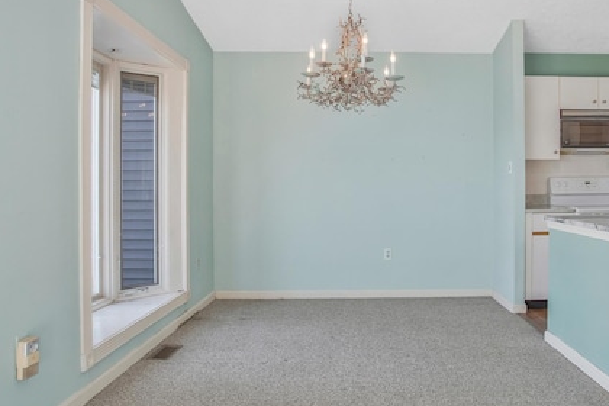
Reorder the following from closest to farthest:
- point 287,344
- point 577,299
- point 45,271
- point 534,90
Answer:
point 45,271 < point 577,299 < point 287,344 < point 534,90

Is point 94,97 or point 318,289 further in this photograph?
point 318,289

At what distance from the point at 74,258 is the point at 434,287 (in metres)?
3.18

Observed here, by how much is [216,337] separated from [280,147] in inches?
73.6

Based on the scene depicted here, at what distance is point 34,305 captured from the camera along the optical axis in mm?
2042

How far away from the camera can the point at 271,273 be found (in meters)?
4.34

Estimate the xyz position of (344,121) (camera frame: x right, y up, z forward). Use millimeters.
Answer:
(410, 831, 4165)

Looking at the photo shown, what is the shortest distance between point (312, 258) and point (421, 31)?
96.5 inches

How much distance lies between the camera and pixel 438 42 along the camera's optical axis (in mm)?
3899

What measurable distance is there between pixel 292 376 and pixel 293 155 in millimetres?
2223

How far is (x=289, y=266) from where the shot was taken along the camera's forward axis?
4.32m

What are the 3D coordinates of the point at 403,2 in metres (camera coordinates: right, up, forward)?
(0.85, 1.71, 3.40)

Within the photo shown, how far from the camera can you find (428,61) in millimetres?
4075

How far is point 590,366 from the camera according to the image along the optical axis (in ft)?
7.89

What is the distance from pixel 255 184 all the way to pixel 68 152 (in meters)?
2.20

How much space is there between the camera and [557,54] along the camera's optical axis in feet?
13.1

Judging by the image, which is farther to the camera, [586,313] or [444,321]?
[444,321]

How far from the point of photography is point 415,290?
13.9 feet

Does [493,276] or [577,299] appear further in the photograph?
[493,276]

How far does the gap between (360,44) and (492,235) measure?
8.31 ft

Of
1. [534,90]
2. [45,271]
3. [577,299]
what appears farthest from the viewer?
[534,90]

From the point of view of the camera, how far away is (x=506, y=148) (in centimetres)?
374

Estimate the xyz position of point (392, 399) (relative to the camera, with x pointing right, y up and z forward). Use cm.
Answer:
(47, -104, 228)
